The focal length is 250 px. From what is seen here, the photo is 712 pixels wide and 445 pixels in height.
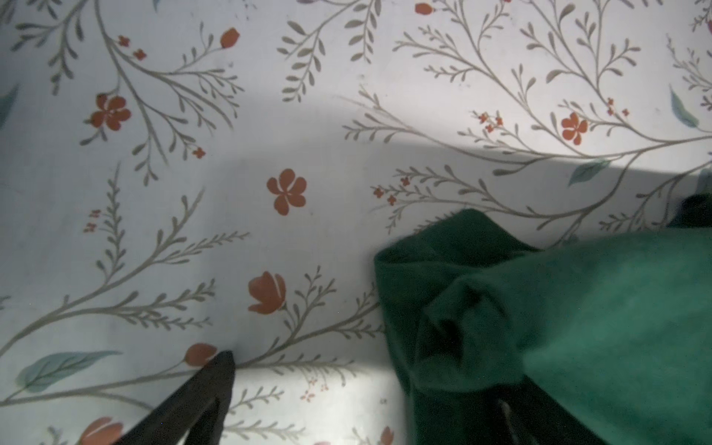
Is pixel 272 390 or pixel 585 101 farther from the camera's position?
pixel 585 101

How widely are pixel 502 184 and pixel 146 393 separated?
170 mm

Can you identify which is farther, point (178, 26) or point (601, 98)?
point (601, 98)

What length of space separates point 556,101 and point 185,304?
0.192 metres

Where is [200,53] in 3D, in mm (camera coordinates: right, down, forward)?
(-62, -63, 100)

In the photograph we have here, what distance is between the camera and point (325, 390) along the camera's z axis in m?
0.104

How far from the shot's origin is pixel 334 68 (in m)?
0.109

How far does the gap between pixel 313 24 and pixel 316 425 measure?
0.158 m

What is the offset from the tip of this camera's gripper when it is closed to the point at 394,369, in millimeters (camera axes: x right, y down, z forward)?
(17, 8, 14)

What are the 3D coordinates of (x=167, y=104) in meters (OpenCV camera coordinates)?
(-0.074, -0.043, 0.098)

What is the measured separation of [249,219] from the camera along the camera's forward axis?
101mm

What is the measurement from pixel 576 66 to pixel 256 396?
0.691 feet

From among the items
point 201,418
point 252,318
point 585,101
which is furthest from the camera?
point 585,101

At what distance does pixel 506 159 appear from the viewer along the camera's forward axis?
0.121 m

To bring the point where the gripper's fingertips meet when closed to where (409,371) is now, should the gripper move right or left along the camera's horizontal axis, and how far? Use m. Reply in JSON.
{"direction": "right", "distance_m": 0.022}

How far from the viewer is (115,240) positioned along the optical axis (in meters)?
0.093

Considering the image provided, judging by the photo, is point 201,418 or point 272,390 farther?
point 272,390

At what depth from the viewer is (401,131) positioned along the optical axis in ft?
0.370

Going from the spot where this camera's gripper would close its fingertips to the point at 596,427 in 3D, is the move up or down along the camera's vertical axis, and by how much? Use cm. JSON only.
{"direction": "down", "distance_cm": 3.6}

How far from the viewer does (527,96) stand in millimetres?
124

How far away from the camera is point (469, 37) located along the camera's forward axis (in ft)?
0.394

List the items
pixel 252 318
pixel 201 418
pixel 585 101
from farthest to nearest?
1. pixel 585 101
2. pixel 252 318
3. pixel 201 418

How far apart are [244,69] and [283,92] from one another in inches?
0.69

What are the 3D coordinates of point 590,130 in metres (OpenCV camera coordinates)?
(0.122, -0.045, 0.130)

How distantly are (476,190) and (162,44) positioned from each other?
0.144 meters

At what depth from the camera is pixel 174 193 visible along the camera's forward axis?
9.7 centimetres

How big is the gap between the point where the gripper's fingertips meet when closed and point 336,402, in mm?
23
